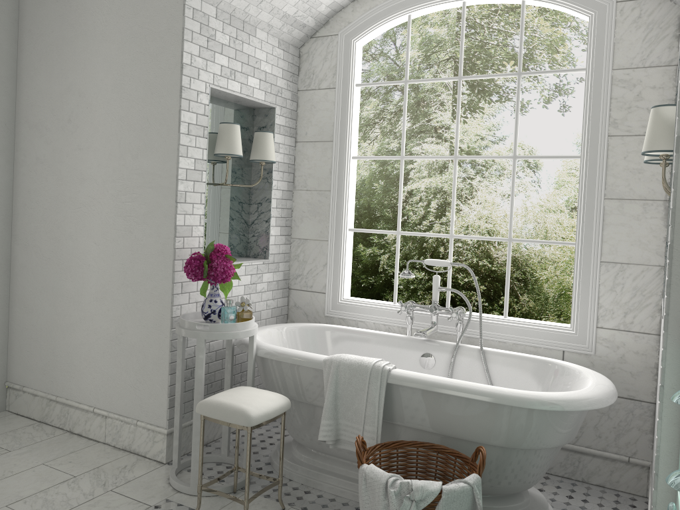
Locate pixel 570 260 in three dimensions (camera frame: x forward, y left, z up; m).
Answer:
(8.30, -3.25, -0.43)

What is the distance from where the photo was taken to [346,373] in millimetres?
2939

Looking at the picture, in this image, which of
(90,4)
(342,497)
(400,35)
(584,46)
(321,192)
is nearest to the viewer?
(342,497)

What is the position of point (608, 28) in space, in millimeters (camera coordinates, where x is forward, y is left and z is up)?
(3407, -1555, 1166)

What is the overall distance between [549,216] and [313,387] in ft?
20.4

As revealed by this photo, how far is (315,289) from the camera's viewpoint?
4365 millimetres

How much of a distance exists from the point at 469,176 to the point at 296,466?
6.46m

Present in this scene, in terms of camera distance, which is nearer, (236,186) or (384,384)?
(384,384)

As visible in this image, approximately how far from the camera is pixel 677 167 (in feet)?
7.20

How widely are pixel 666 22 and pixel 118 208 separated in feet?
11.0

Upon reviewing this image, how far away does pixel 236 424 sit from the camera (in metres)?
2.71

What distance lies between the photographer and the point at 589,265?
11.4 feet

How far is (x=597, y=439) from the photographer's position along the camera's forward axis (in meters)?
3.44

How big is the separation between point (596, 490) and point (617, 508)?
0.67 ft

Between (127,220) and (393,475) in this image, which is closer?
(393,475)

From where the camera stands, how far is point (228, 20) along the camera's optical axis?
3703 mm

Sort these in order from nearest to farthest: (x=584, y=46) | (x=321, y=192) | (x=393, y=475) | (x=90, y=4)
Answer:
(x=393, y=475) < (x=90, y=4) < (x=321, y=192) < (x=584, y=46)

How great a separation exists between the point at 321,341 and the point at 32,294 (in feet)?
6.63

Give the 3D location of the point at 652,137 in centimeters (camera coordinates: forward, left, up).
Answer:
(253, -134, 40)

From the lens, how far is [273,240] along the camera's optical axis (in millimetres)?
4265

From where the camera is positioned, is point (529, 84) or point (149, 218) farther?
point (529, 84)

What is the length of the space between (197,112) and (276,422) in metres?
2.23

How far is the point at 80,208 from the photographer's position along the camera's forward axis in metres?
3.80
